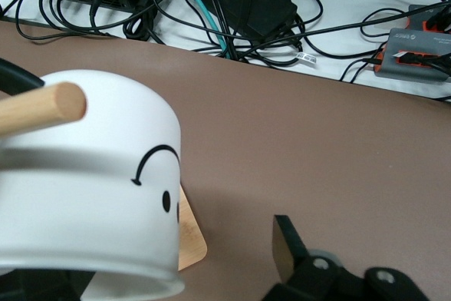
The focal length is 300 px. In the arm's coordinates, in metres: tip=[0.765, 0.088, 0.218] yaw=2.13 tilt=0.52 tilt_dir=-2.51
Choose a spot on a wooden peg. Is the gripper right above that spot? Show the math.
Wooden peg: at (25, 114)
Where the gripper would land: (189, 232)
Offset right in the picture ≈ -0.026 m
Offset up in the picture ≈ 0.019 m
Picture right, in the arm's axes = (cos(yaw), sin(yaw)) = (cos(2.13), sin(2.13)) = (-0.531, 0.848)
Picture up, in the arm's axes = (-sin(yaw), cos(yaw)) = (-0.848, -0.531)
Move = offset right × picture right + offset up × picture up = -0.026 × (-0.531, 0.848) + 0.019 × (-0.848, -0.531) = (-0.002, -0.032) m
New position = tip + move = (0.765, 0.088) + (-0.002, -0.032) = (0.763, 0.056) m
Length of the move = √((-0.002)² + (-0.032)²) = 0.032 m
Lined up (within 0.02 m)? 0.032 ≥ 0.02, so no
